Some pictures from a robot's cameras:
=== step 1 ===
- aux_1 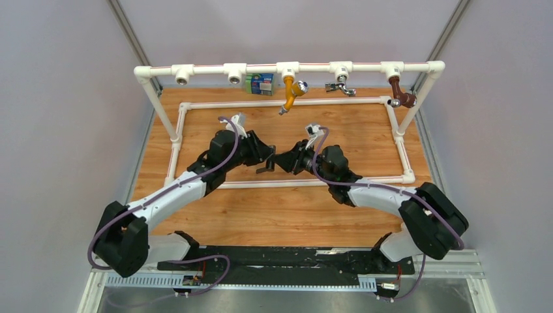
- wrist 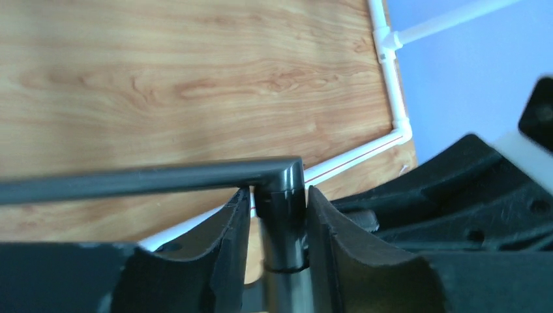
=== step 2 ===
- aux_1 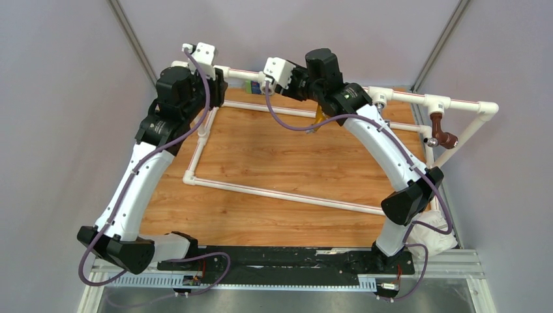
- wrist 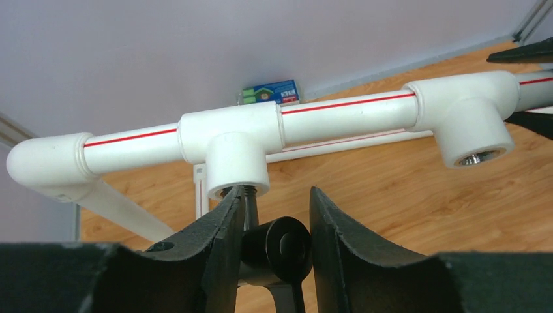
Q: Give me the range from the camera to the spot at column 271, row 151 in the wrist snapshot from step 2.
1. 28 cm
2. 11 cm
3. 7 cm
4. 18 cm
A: 4
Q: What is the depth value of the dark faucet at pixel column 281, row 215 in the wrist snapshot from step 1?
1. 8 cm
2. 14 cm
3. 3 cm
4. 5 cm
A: 2
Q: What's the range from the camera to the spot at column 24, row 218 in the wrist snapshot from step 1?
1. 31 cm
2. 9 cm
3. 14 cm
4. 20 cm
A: 4
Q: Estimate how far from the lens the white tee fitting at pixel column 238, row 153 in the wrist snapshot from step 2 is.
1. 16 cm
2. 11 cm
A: 1
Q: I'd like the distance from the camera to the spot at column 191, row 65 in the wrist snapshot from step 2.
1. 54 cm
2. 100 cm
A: 1
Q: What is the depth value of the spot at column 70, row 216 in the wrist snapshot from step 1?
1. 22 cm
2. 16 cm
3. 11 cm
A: 1
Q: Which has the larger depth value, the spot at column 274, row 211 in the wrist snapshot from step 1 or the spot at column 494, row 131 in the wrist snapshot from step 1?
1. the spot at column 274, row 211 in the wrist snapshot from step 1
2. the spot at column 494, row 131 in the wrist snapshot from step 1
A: 2
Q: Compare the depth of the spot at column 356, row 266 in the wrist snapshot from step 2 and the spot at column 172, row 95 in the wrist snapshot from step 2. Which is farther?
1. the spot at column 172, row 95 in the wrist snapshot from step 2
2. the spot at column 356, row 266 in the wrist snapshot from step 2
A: 1
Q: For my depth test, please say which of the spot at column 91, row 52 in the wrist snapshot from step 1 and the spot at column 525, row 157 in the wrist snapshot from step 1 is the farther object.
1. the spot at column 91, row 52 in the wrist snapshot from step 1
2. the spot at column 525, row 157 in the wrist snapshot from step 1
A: 1
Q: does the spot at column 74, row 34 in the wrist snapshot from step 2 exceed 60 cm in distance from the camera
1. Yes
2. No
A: 2
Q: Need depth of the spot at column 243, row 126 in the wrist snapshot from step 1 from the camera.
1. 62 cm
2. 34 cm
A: 2
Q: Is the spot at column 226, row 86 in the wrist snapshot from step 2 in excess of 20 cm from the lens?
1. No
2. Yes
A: 2
